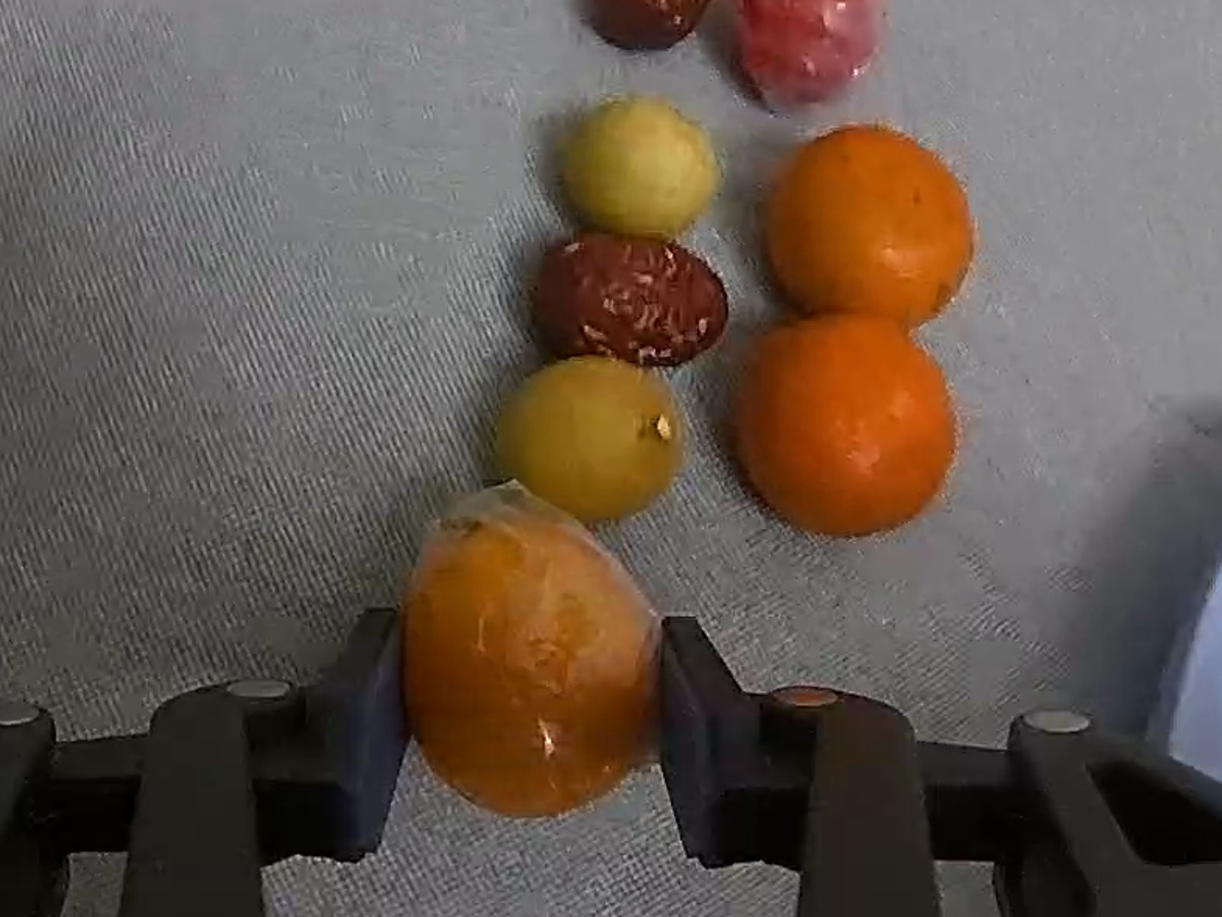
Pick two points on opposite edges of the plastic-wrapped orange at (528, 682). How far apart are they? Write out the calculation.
Physical span ≈ 4.0 cm
Edge pixels: (528, 495), (528, 815)
Apparent span = 815 - 495 = 320 px
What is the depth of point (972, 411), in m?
0.212
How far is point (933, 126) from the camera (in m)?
0.235
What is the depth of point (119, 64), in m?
0.192
